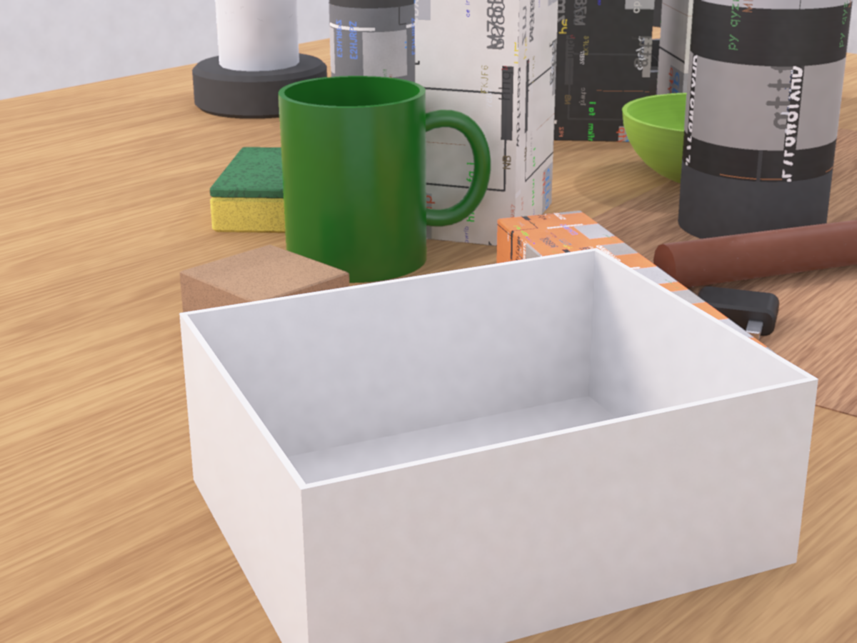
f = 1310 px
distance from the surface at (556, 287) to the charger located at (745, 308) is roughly 0.135 m
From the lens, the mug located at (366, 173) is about 0.687 m away.
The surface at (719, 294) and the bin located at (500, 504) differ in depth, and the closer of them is the bin located at (500, 504).
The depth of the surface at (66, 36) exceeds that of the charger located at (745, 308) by 2.486 m.
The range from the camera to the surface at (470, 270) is 0.524 m.
